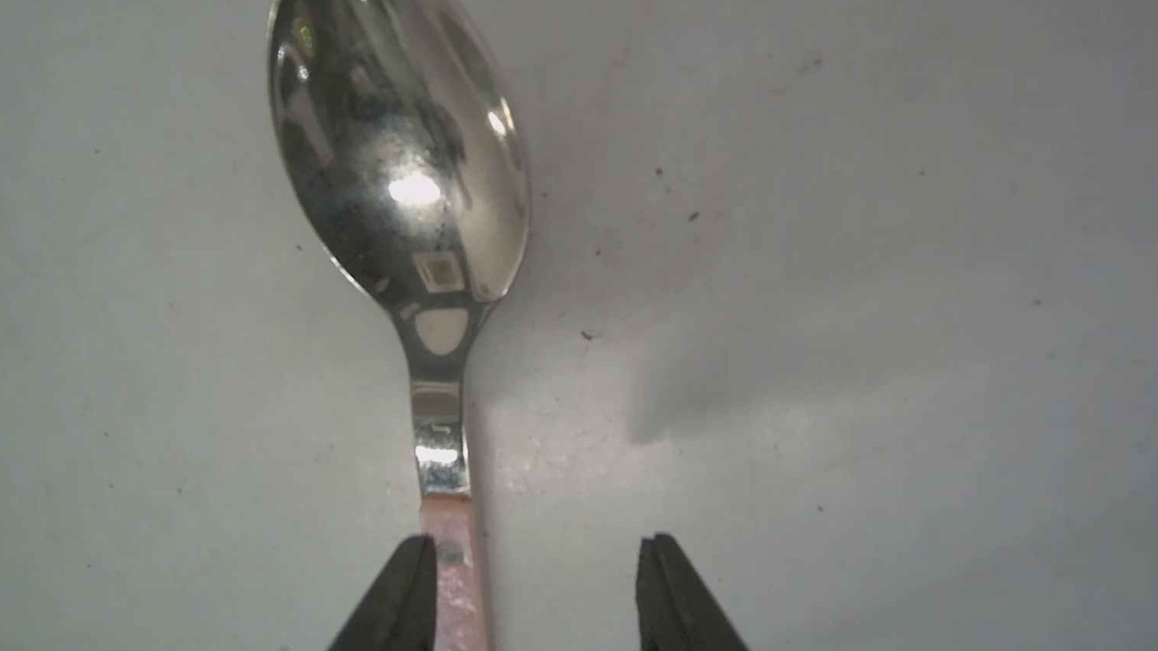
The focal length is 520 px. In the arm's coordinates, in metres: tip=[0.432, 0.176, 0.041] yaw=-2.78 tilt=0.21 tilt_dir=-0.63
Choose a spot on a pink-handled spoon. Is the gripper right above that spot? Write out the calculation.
Pink-handled spoon: pixel (400, 125)
Going straight down, the gripper lands at: (559, 480)
Error right in the picture: about -0.024 m
Error up in the picture: about 0.072 m
Picture right, in the arm's axes = (cos(yaw), sin(yaw)) = (cos(-2.78), sin(-2.78)) = (-0.935, -0.354)
Picture up, in the arm's axes = (-sin(yaw), cos(yaw)) = (0.354, -0.935)
Move = error right * picture right + error up * picture up = -0.024 * (-0.935, -0.354) + 0.072 * (0.354, -0.935) = (0.048, -0.059) m
Goal = tip + move = (0.432, 0.176) + (0.048, -0.059) = (0.480, 0.117) m
Distance to move = sqrt(0.048^2 + (-0.059)^2) = 0.076 m
Lined up (within 0.02 m)? 0.076 >= 0.02, so no
